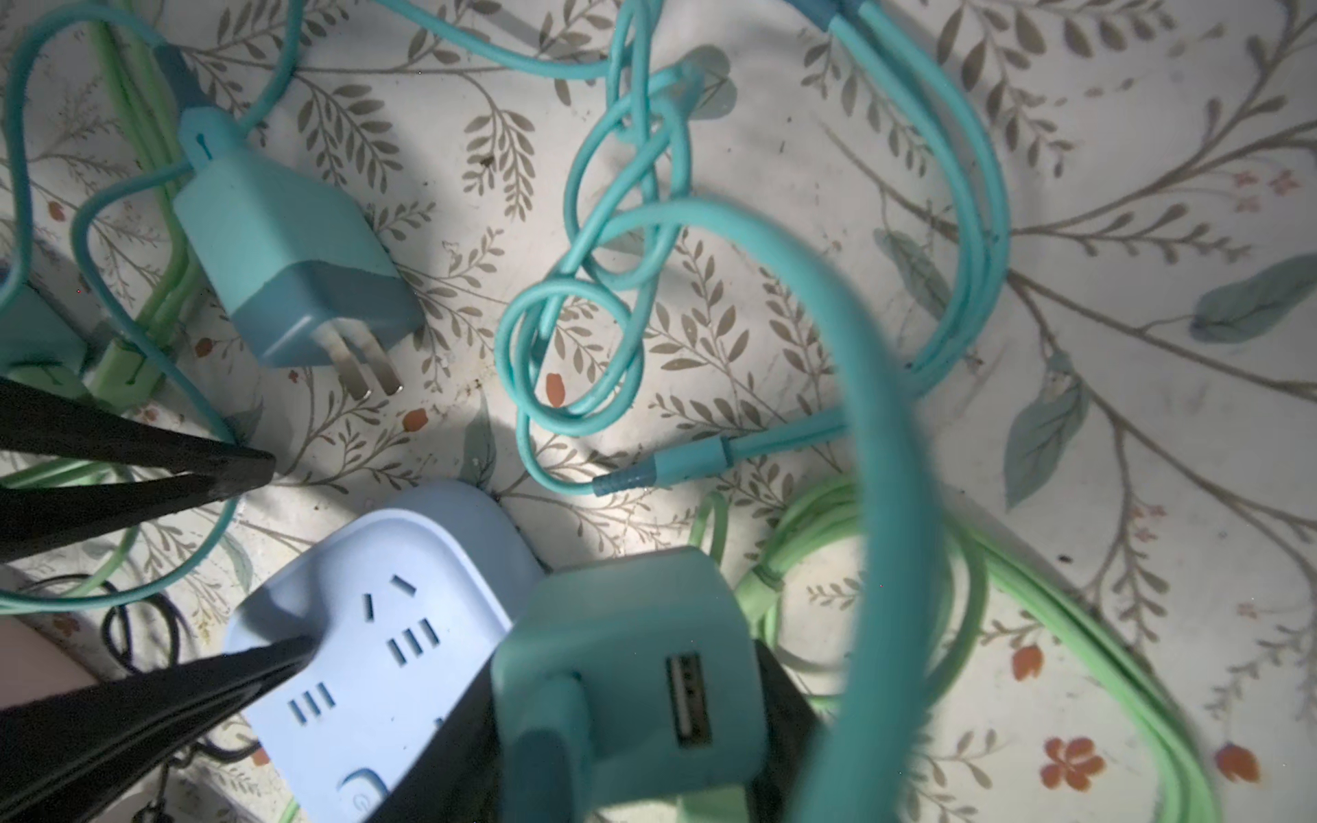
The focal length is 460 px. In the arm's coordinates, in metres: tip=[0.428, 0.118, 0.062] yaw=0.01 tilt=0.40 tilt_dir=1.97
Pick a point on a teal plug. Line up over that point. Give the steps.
Teal plug: pixel (612, 626)
Where the gripper would land: (631, 665)
Gap right in the image ≈ 0.001 m
Gap up in the image ≈ 0.021 m
Image right, in the arm's axes = (cos(yaw), sin(yaw)) = (cos(0.01), sin(0.01)) = (1.000, 0.010)
Image up, in the arm's axes = (-sin(yaw), cos(yaw)) = (-0.010, 1.000)
Move = gap right * image right + gap up * image up = 0.001 * (1.000, 0.010) + 0.021 * (-0.010, 1.000) = (0.001, 0.021) m
Goal = tip + move = (0.428, 0.118) + (0.001, 0.021) = (0.429, 0.139) m
Distance to move = sqrt(0.001^2 + 0.021^2) = 0.021 m
Lined up to begin with (within 0.02 m)? 0.021 >= 0.02, so no
